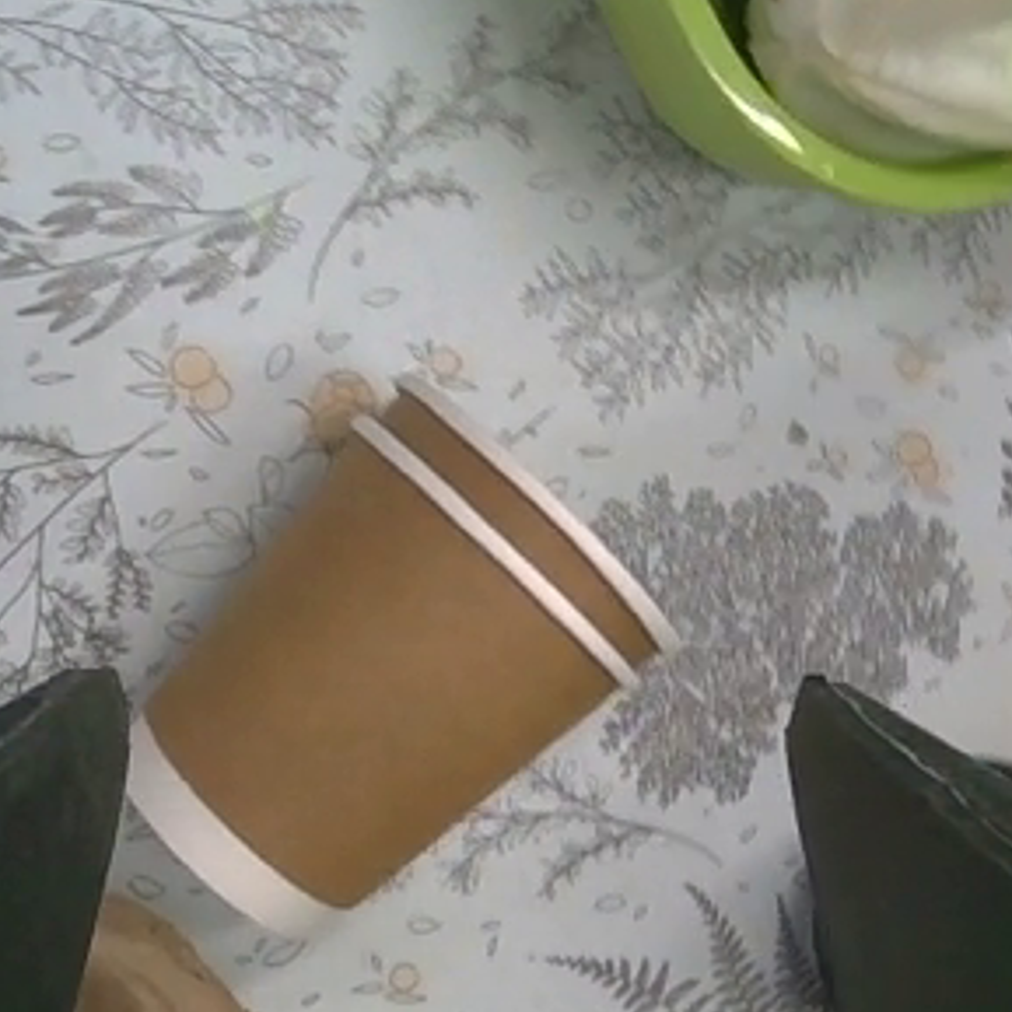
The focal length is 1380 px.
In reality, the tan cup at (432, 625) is 71 millimeters wide.
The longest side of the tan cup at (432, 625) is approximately 106 millimeters.
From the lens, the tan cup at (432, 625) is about 275 millimeters away.
